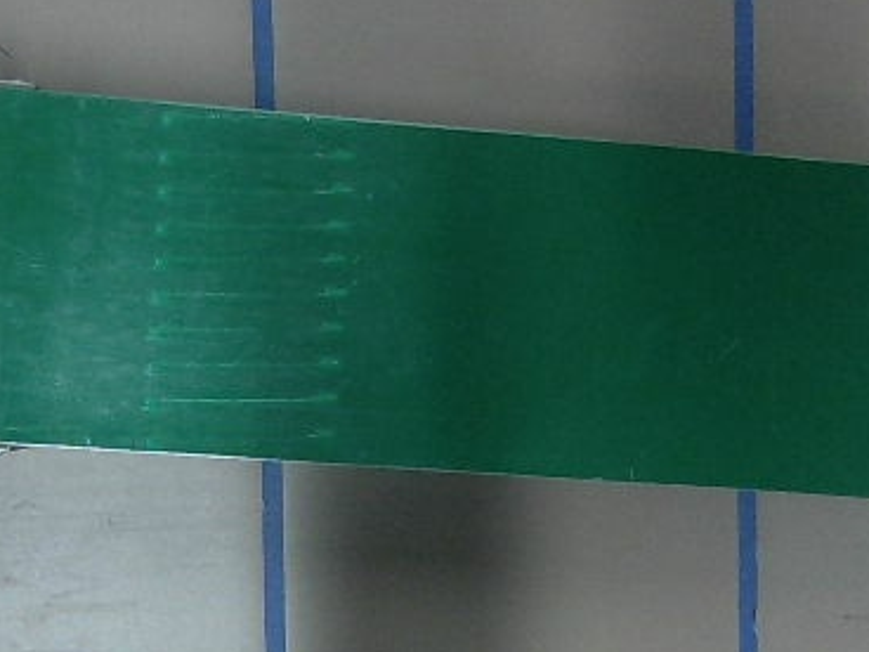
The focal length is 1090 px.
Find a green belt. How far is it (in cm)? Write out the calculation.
Location: (17, 265)
Endpoints: (425, 467), (443, 130)
Span in pixels = √((443 - 425)² + (467 - 130)²) = 337 px
Physical span ≈ 14.7 cm
Distance from the camera = focal length · physical span / span in pixels = 1090 · 14.7 / 337 = 47.5 cm
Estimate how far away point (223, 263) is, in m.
0.466
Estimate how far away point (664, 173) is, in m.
0.484
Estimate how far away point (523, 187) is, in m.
0.478
